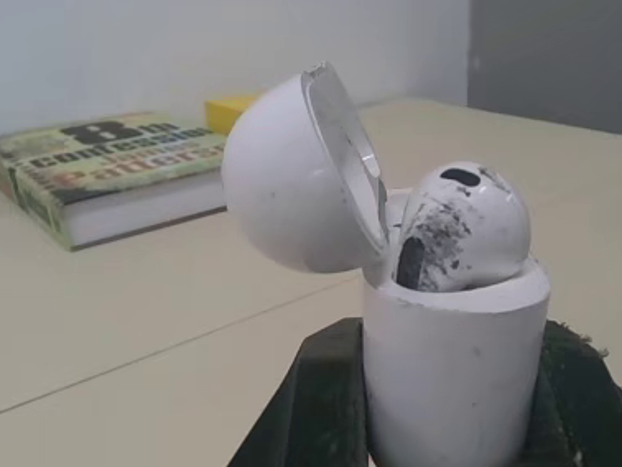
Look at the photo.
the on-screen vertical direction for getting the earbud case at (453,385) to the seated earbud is up
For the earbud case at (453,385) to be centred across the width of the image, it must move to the left.
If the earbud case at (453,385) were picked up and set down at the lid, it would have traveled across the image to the left.
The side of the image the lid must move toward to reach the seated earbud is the right.
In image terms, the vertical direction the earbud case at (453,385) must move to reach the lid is up.
